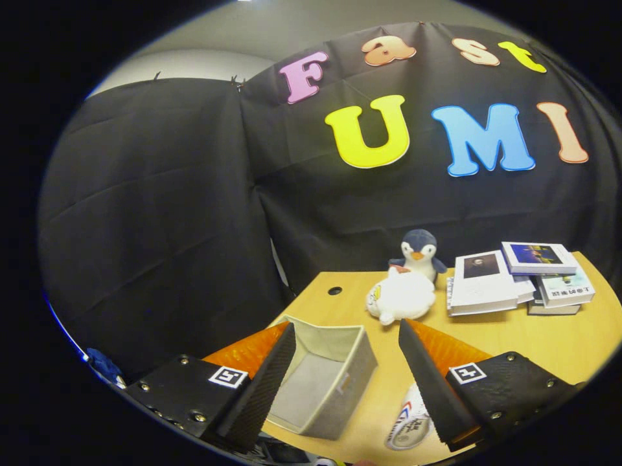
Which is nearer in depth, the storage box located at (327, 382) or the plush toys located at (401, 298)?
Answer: storage box
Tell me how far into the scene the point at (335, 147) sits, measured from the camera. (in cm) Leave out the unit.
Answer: 80.8
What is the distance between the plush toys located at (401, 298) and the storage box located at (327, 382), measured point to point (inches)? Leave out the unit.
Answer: 11.8
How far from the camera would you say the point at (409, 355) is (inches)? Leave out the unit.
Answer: 4.1
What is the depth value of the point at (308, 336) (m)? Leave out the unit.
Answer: 0.418
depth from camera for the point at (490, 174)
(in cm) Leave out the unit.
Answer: 52.3
